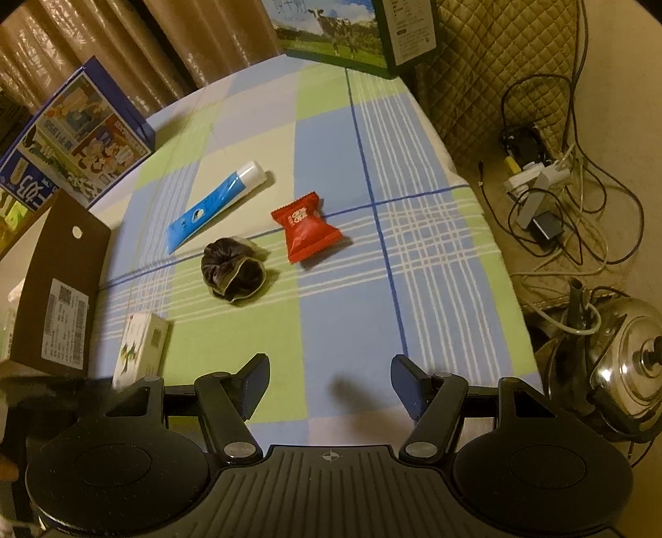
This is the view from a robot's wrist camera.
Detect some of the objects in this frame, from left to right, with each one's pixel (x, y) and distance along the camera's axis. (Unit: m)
1. small white box: [144, 336], 0.254 m
2. blue tube: [186, 225], 0.332 m
3. dark brown scrunchie: [230, 267], 0.247 m
4. red snack packet: [307, 234], 0.256 m
5. white power strip: [517, 184], 0.546 m
6. black power adapter: [545, 228], 0.490 m

